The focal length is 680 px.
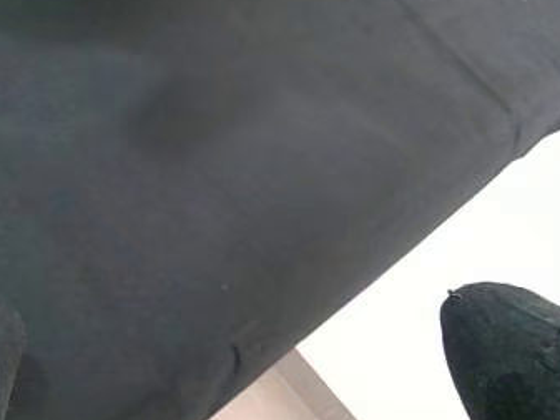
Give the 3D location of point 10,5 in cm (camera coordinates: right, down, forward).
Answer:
(-8.5, -6.5, 20.9)

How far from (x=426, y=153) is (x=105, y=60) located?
16.1 centimetres

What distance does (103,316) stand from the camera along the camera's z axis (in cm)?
17.1

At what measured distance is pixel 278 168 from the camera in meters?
0.250

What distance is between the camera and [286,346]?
21.8 cm

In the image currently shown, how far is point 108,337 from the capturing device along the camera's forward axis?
16.9 centimetres

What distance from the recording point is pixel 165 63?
242 mm

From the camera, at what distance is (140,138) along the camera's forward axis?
215 mm

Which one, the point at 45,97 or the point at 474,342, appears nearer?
the point at 474,342

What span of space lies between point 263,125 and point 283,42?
0.061 meters

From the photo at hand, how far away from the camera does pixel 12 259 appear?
0.533 feet

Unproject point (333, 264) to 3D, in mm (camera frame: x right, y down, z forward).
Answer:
(18, 20, 243)

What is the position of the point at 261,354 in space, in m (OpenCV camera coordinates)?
(-0.006, 0.044, 0.205)

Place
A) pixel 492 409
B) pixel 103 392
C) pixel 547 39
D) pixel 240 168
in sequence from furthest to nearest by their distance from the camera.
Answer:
pixel 547 39
pixel 240 168
pixel 103 392
pixel 492 409

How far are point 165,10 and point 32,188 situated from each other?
10.9 centimetres

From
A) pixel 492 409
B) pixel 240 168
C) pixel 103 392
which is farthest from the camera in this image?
pixel 240 168

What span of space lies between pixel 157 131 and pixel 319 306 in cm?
8.0

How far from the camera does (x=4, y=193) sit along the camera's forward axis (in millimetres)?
172

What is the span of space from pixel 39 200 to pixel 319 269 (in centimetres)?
10.0

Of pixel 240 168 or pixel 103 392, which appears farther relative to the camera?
pixel 240 168

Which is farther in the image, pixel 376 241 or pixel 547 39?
pixel 547 39

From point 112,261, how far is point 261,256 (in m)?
0.054

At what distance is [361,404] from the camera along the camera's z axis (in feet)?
3.584
